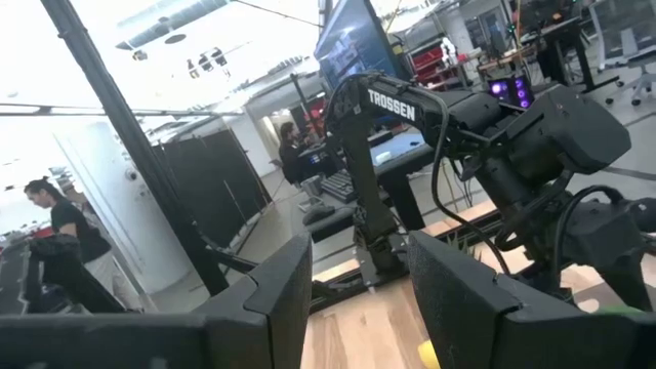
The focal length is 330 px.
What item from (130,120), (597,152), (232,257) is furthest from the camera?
(232,257)

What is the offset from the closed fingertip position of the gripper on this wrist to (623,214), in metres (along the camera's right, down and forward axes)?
(0.224, 0.004, 0.154)

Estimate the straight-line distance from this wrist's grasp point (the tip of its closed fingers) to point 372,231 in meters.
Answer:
0.60

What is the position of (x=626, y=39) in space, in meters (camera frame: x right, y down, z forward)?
(2.965, -1.464, 3.299)

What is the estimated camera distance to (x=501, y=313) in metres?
0.06

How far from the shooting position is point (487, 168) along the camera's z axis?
13.62 inches

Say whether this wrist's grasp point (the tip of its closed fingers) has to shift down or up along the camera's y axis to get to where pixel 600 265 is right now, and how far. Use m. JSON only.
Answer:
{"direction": "down", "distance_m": 0.048}

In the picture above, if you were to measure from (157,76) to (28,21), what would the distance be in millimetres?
1583

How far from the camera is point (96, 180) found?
11.902 feet

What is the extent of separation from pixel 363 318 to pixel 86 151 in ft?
13.32

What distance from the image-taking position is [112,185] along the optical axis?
3.73m

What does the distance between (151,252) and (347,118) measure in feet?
13.45

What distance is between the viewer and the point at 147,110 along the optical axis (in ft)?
14.30

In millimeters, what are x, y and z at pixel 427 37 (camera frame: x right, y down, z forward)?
(1431, -2159, 4810)

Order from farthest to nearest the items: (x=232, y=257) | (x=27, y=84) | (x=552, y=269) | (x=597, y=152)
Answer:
(x=27, y=84) > (x=232, y=257) > (x=552, y=269) > (x=597, y=152)

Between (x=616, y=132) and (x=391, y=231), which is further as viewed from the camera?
(x=391, y=231)

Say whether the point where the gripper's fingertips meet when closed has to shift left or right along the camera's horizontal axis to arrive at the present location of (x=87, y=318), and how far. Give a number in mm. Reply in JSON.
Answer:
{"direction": "left", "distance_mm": 36}

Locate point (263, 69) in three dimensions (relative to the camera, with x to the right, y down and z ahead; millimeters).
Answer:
(-887, -1594, 4528)

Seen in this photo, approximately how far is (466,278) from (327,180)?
1.47 metres

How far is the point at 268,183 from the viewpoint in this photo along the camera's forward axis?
189.64 inches

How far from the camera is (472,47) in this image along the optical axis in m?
4.72

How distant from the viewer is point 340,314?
2.283ft

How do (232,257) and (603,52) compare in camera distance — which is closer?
(232,257)

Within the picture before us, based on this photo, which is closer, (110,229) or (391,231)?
(391,231)

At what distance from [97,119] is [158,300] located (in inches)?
85.43

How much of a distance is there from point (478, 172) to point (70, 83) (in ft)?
14.51

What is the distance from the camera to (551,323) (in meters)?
0.05
